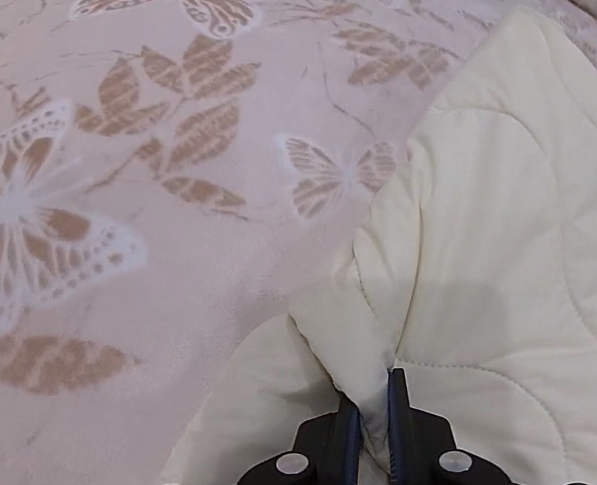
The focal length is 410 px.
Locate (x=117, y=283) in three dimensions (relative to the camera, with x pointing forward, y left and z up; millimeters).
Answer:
(132, 64, -13)

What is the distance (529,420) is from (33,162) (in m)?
0.23

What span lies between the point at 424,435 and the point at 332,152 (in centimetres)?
13.9

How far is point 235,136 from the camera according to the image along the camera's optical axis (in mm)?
180

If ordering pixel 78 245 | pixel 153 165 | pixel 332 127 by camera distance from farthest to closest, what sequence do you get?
pixel 332 127 → pixel 153 165 → pixel 78 245

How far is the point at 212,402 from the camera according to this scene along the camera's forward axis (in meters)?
0.12

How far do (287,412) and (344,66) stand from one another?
199mm

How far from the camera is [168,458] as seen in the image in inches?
4.18

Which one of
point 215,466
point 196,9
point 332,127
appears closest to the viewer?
point 215,466

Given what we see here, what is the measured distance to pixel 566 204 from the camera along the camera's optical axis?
15.8cm

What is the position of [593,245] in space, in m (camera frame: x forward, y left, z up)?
(0.157, -0.139, 0.002)

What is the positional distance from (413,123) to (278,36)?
10.3cm

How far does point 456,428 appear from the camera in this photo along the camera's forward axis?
4.98 inches

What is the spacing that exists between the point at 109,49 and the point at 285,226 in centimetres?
15.3

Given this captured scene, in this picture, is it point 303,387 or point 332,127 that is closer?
point 303,387

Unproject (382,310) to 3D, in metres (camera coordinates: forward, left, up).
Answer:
(0.143, -0.030, -0.024)

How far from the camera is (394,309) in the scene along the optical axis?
14.4cm

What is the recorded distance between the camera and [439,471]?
65 millimetres

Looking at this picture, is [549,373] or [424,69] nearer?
[549,373]

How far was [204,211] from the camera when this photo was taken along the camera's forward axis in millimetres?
155

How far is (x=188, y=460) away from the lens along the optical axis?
0.350 ft

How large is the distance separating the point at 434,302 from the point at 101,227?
130 mm

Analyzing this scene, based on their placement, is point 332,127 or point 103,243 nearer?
point 103,243
